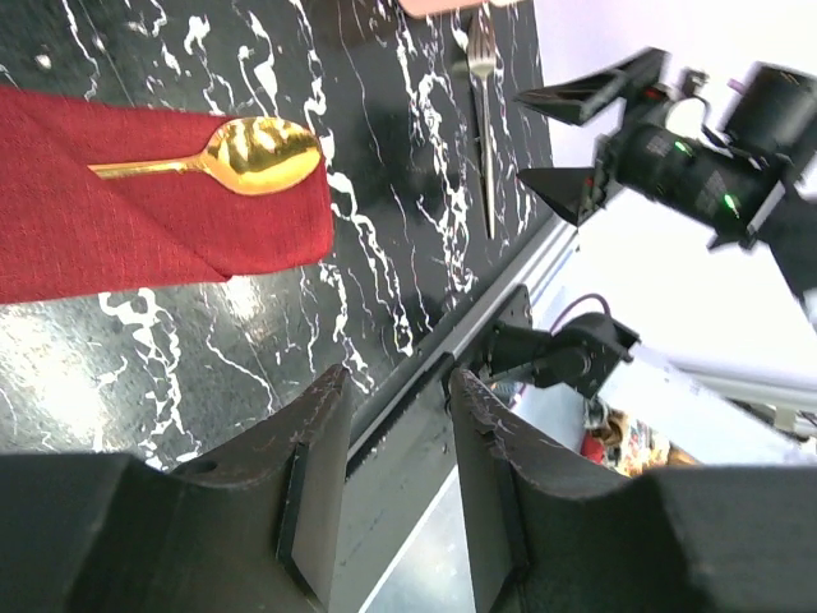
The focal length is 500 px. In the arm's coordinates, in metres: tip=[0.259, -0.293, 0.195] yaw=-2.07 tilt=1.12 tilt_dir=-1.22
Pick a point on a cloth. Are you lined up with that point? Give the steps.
Cloth: at (81, 233)
Spot straight below the gripper: (122, 319)
Gap right in the image ≈ -0.027 m
Gap up in the image ≈ 0.043 m
Image right, in the arm's axes = (cos(yaw), sin(yaw)) = (cos(-2.07), sin(-2.07)) = (-0.479, -0.878)
Image up, in the arm's axes = (-sin(yaw), cos(yaw)) = (0.878, -0.479)
Move = gap right × image right + gap up × image up = -0.027 × (-0.479, -0.878) + 0.043 × (0.878, -0.479) = (0.051, 0.003) m
Goal = tip + move = (0.259, -0.293) + (0.051, 0.003) = (0.310, -0.290) m
Distance to move = √(0.051² + 0.003²) = 0.051 m
Lined up (within 0.02 m)? 0.051 ≥ 0.02, so no
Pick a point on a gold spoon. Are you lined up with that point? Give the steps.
Gold spoon: at (259, 156)
Spot straight below the gripper: (122, 319)
Gap right in the image ≈ 0.065 m
Gap up in the image ≈ 0.089 m
Image right, in the arm's axes = (cos(yaw), sin(yaw)) = (cos(-2.07), sin(-2.07)) = (-0.479, -0.878)
Image up, in the arm's axes = (-sin(yaw), cos(yaw)) = (0.878, -0.479)
Move = gap right × image right + gap up × image up = 0.065 × (-0.479, -0.878) + 0.089 × (0.878, -0.479) = (0.047, -0.100) m
Goal = tip + move = (0.259, -0.293) + (0.047, -0.100) = (0.306, -0.393) m
Distance to move = √(0.047² + (-0.100)²) = 0.110 m
Lined up (within 0.02 m)? 0.110 ≥ 0.02, so no
